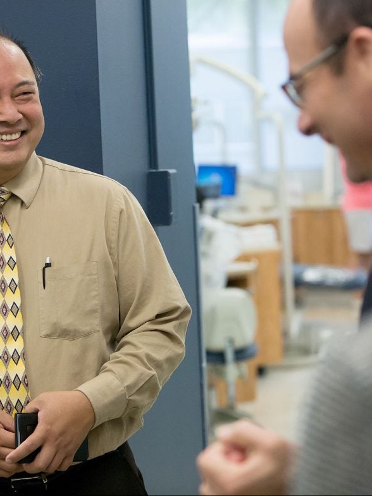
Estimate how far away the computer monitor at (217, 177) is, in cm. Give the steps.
Opposite edges: (196, 180), (237, 180)
Real span ≈ 30.2 cm
Apparent span = 237 - 196 = 41 px
Focal length ≈ 780 px
Distance = focal length × real span / apparent span = 780 × 30.2 / 41 = 574.5 cm
